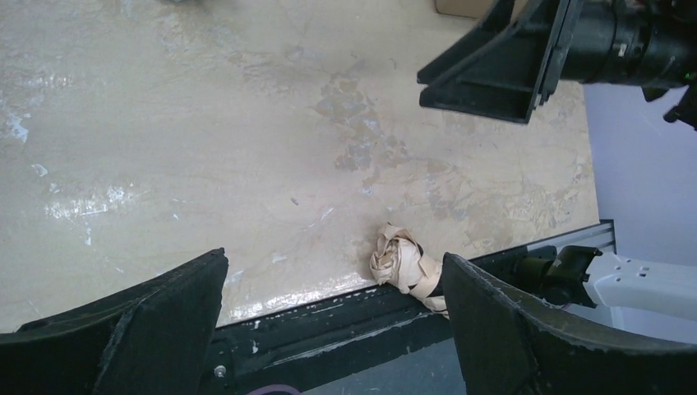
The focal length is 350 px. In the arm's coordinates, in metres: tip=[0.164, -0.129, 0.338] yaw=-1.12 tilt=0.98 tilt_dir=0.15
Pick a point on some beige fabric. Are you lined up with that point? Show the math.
Beige fabric: at (403, 267)
Spot straight below the gripper: (241, 237)
Offset right in the image ≈ 0.206 m
Offset up in the image ≈ -0.040 m
Image right, in the arm's axes = (cos(yaw), sin(yaw)) = (cos(-1.12), sin(-1.12)) = (0.436, -0.900)
Image up, in the arm's axes = (-sin(yaw), cos(yaw)) = (0.900, 0.436)
Move = offset right * image right + offset up * image up = 0.206 * (0.436, -0.900) + (-0.040) * (0.900, 0.436) = (0.054, -0.203) m
Target = tip + move = (0.164, -0.129) + (0.054, -0.203) = (0.218, -0.332) m
Distance to move = sqrt(0.054^2 + (-0.203)^2) = 0.210 m
Lined up (within 0.02 m)? 0.210 >= 0.02, so no
